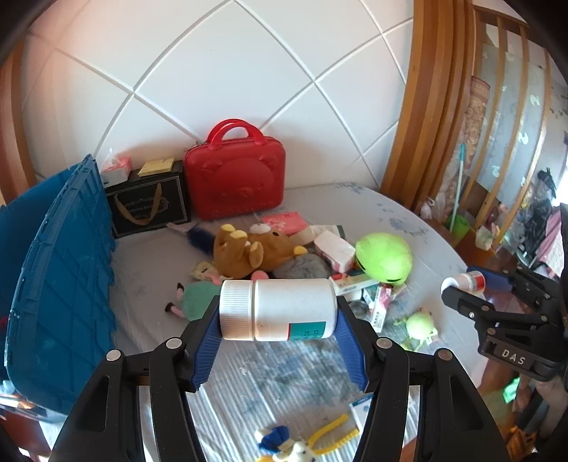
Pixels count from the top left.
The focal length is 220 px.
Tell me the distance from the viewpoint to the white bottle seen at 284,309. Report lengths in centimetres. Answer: 9.8 cm
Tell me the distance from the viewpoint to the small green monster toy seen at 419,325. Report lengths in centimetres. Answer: 38.8 cm
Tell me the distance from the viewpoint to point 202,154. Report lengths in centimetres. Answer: 52.6 cm
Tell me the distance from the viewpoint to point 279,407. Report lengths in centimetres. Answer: 30.8 cm
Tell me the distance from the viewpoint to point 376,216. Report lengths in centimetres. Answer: 76.8 cm
